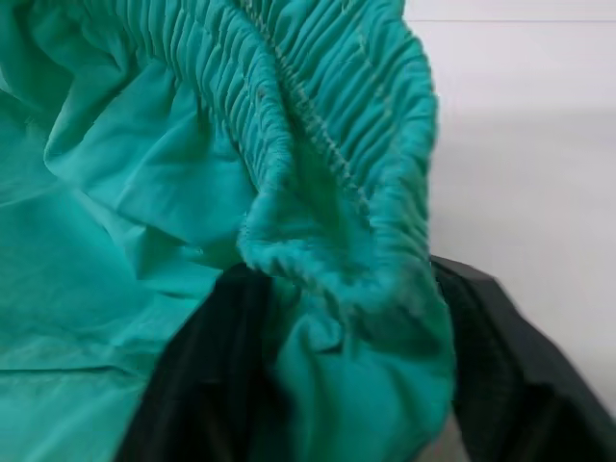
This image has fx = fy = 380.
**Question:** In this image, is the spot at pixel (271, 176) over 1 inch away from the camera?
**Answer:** yes

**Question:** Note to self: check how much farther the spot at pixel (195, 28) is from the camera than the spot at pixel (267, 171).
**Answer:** ~1.2 inches

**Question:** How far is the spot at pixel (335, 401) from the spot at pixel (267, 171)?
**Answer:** ~1.9 inches

